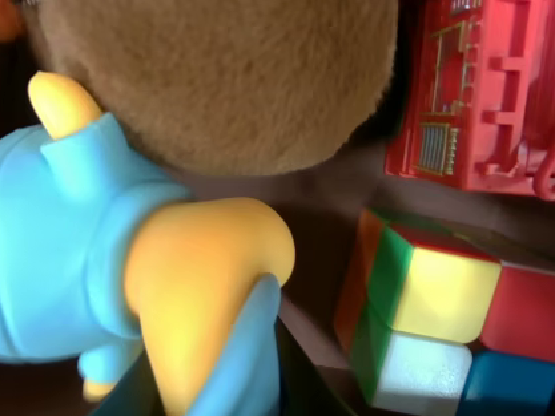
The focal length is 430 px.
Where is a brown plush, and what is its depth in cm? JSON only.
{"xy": [222, 39], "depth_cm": 8.1}
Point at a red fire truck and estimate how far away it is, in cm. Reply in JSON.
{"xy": [527, 125], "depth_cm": 9.0}
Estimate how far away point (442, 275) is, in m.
0.11
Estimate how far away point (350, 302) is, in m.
0.15
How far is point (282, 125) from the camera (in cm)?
8.8
